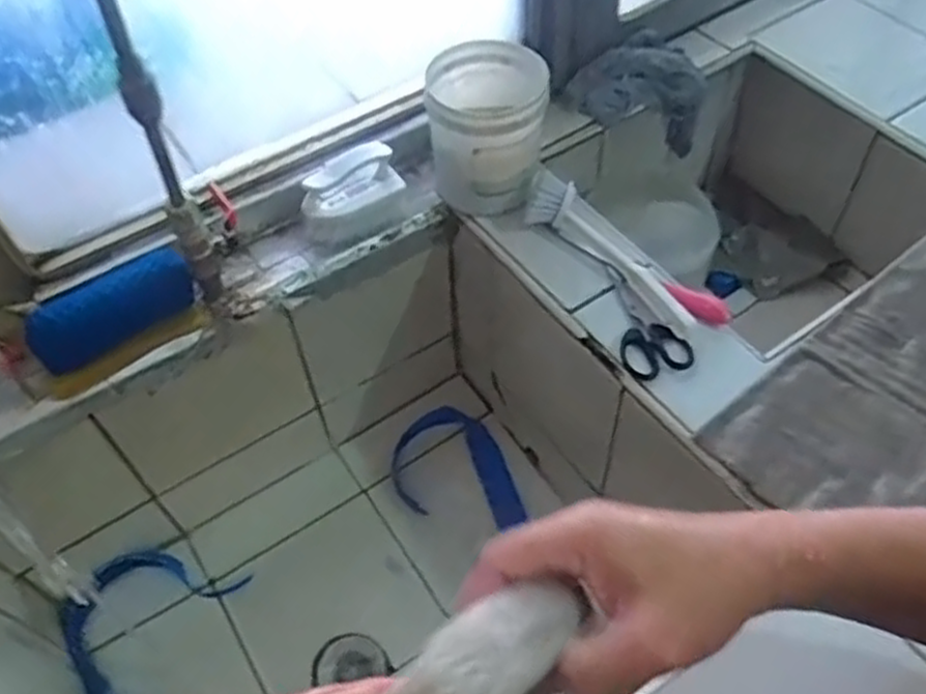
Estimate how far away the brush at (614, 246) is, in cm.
75.6
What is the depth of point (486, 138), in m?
0.734
